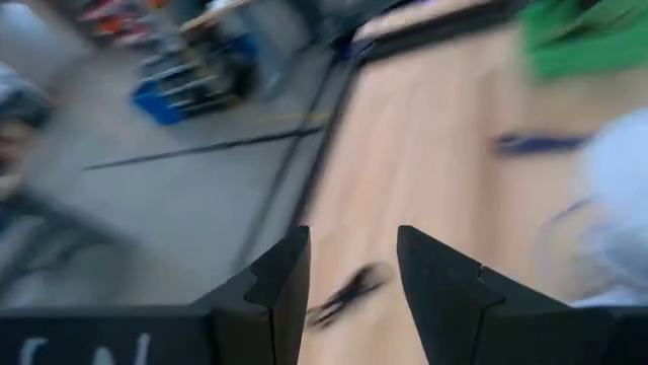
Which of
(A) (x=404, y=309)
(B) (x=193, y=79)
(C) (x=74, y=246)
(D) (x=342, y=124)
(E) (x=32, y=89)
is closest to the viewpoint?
(A) (x=404, y=309)

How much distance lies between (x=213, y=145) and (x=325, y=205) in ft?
8.217

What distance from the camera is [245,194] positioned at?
2158 mm

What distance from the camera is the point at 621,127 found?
192 mm

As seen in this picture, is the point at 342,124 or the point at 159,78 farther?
the point at 159,78

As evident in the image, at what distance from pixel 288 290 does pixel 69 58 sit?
5434mm

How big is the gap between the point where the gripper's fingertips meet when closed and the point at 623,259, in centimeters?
24.3

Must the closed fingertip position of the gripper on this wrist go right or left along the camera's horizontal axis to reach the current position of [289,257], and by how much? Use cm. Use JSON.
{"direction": "left", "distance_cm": 1.9}

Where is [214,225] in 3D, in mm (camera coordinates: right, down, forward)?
(-727, 260, 2115)

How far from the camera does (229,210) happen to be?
84.06 inches

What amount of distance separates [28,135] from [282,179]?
148.63 inches

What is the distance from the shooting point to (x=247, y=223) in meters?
1.972

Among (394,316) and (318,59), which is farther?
(318,59)

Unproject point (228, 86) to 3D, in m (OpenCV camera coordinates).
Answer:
(-0.889, -0.890, 2.955)

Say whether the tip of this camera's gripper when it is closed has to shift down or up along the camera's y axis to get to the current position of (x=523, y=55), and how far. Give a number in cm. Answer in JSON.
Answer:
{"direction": "up", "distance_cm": 19.1}

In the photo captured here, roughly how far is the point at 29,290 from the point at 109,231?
24.73 inches

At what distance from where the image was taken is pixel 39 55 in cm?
389.2

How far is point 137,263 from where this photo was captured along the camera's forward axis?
2292 mm

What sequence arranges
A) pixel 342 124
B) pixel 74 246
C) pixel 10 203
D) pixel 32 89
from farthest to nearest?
1. pixel 32 89
2. pixel 74 246
3. pixel 10 203
4. pixel 342 124

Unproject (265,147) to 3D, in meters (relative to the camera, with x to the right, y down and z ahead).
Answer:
(-0.444, -0.275, 2.391)

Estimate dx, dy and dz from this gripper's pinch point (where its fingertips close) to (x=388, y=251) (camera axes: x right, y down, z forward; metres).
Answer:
(0.067, 0.064, 0.300)

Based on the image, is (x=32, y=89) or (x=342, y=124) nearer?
(x=342, y=124)

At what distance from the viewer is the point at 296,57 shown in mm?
3038

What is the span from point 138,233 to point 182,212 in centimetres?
46.2

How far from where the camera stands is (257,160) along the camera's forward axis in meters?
2.330

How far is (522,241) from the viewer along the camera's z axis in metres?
0.339

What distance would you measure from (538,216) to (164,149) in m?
3.443
